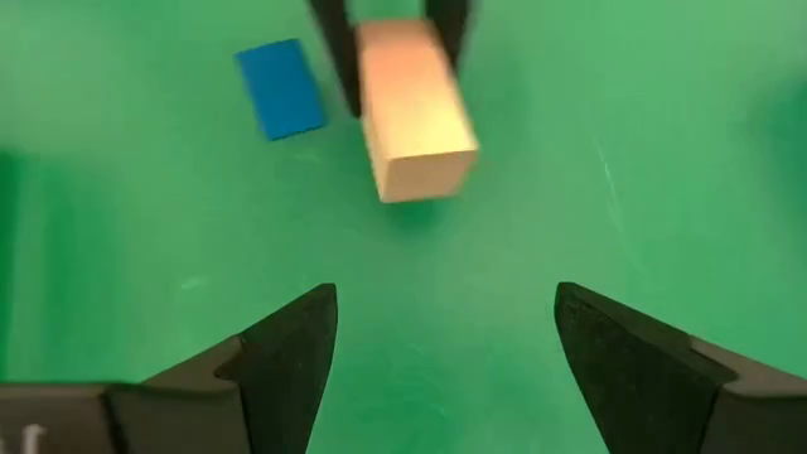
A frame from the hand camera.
Q1. Can you tell whether the flat blue block at <283, 87> is broader than 7 cm?
A1. no

